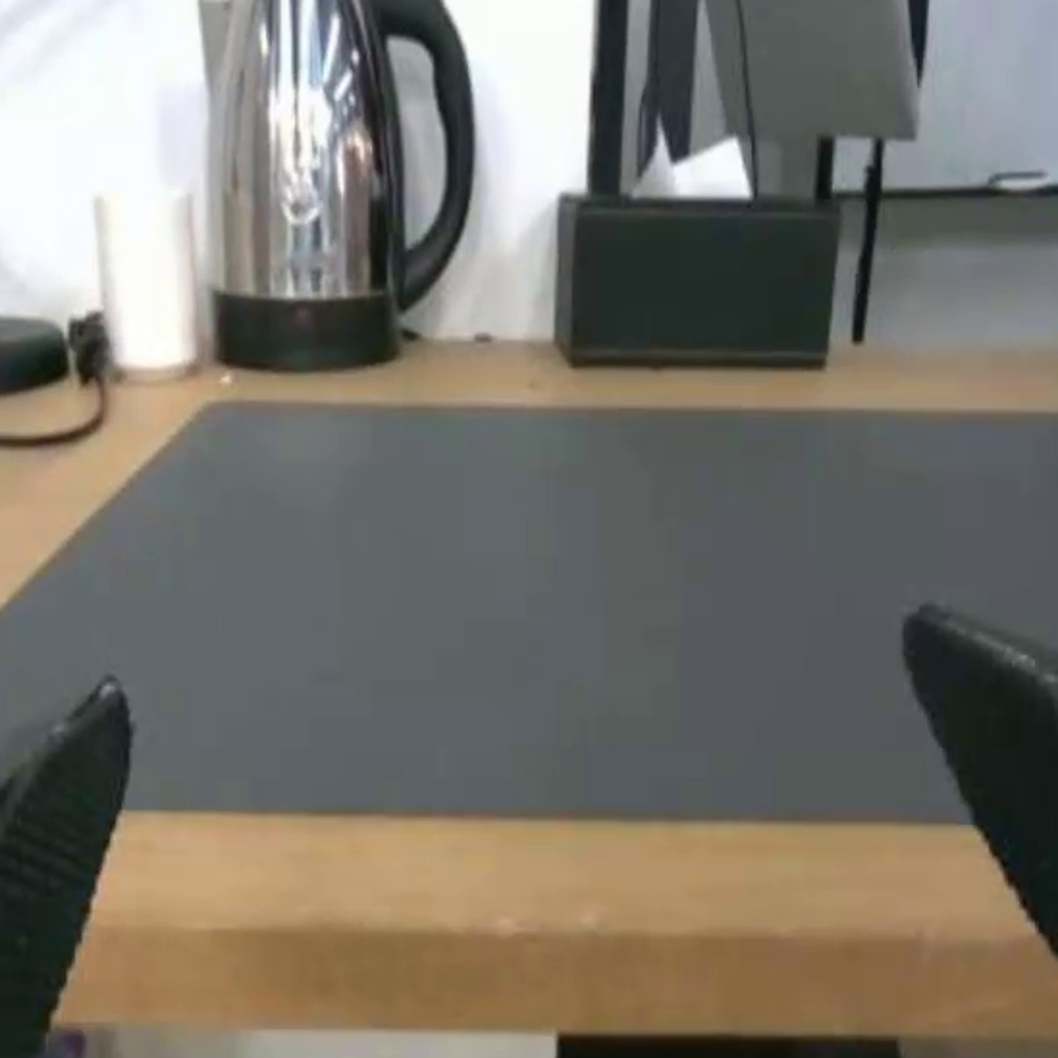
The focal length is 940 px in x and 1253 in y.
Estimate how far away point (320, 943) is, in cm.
19.0
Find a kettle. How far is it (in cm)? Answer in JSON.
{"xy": [315, 266], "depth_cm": 68.5}
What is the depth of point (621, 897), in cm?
19.6
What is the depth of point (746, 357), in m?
0.718
